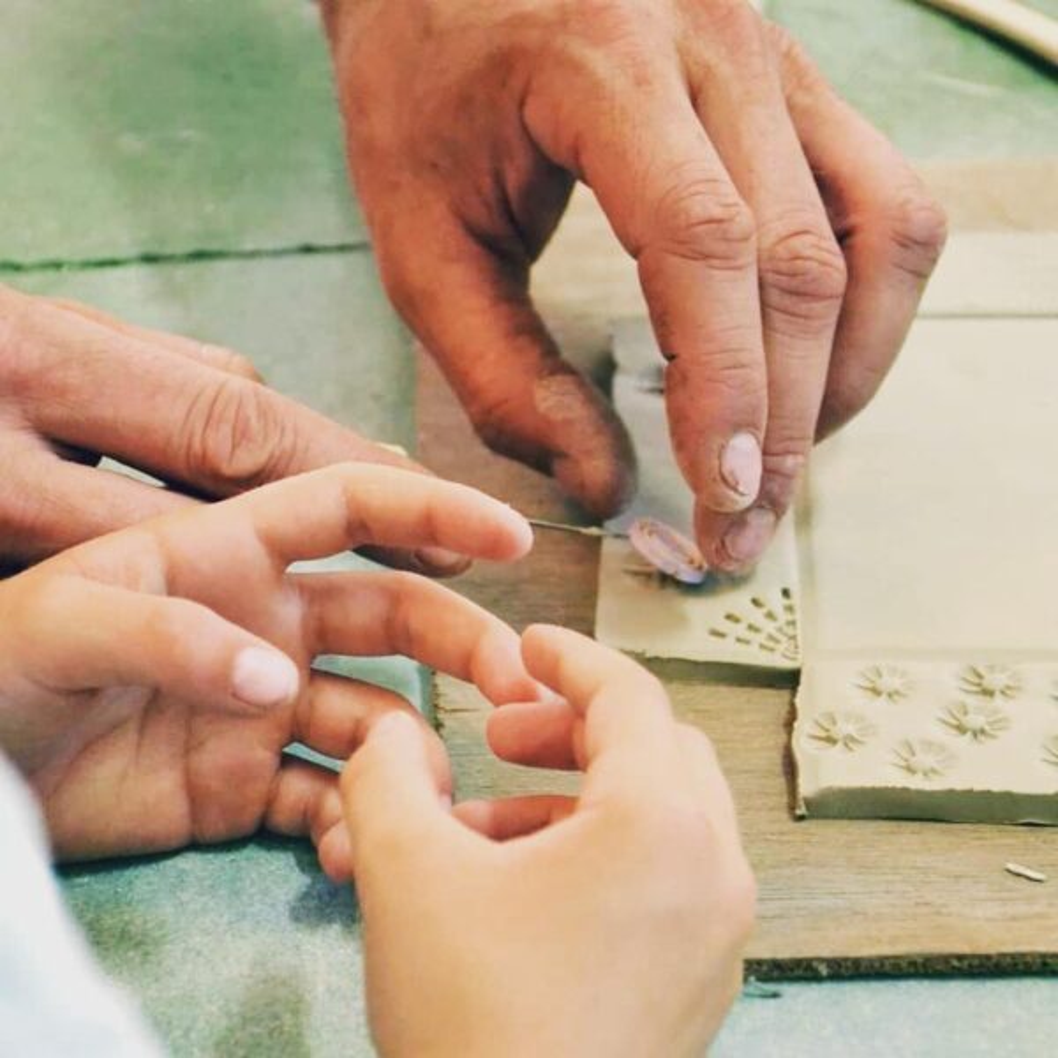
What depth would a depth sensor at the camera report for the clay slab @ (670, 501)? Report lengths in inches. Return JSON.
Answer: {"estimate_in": 16.0}
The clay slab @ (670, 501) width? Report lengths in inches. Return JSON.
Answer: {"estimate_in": 1.5}
